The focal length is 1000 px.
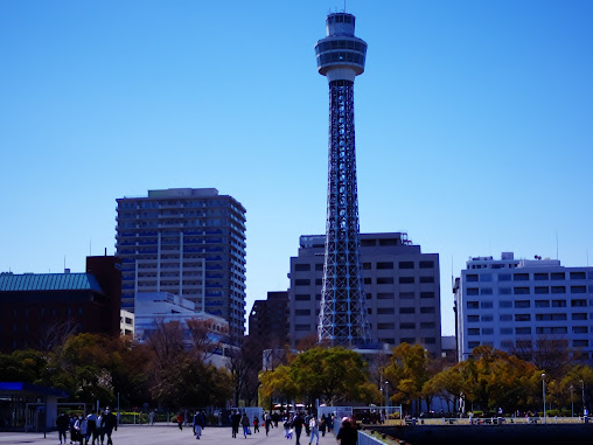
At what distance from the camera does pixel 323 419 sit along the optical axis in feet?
230

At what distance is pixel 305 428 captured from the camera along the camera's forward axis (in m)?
69.4

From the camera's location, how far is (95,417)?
166 feet

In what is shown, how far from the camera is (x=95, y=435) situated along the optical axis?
1917 inches

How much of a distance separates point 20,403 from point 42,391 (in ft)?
8.63

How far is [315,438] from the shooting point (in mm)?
55951

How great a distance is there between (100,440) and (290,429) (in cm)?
1298

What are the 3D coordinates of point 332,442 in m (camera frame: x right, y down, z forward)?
(1.97, 12.14, 55.40)

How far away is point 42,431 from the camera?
2616 inches

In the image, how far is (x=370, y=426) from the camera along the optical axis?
2949 inches

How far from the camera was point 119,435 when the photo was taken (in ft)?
200

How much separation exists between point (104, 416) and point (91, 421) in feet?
11.9

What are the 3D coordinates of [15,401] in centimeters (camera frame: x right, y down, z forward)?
(-1857, 1181, 6685)

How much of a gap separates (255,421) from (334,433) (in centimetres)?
648

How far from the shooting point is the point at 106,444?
156ft

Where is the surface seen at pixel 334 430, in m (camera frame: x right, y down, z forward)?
(2.44, 13.33, 64.27)

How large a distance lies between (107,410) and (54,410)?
22.7 meters
